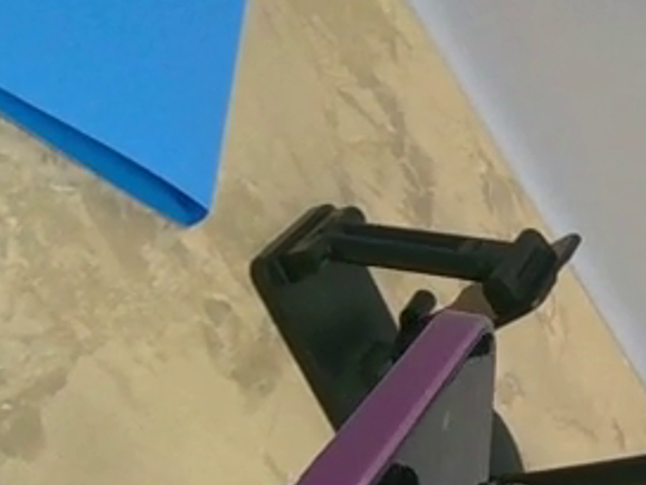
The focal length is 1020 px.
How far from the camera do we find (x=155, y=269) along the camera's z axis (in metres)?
0.400

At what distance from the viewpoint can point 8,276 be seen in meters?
0.349

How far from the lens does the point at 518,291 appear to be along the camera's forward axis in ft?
1.312

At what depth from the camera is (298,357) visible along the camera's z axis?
450 mm

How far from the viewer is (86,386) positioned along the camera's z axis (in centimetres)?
36.0

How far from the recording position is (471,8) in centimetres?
63.9

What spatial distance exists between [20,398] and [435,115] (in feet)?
1.126

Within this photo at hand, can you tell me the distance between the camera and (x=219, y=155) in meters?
0.415

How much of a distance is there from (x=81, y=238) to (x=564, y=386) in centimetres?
38.9

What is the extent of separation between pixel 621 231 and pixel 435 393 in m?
0.628

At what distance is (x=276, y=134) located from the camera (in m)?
0.484

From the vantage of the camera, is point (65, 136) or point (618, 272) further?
point (618, 272)

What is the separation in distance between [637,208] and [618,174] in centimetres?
3.2

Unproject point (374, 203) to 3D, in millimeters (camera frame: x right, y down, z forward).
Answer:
(28, -19, 533)

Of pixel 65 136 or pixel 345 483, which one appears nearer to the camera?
pixel 345 483

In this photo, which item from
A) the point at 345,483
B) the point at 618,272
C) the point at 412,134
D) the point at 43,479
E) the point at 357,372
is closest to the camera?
the point at 345,483

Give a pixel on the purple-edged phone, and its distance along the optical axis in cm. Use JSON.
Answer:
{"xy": [352, 469], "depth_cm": 11.0}

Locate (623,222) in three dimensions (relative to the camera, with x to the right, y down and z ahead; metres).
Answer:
(0.216, -0.015, 0.715)
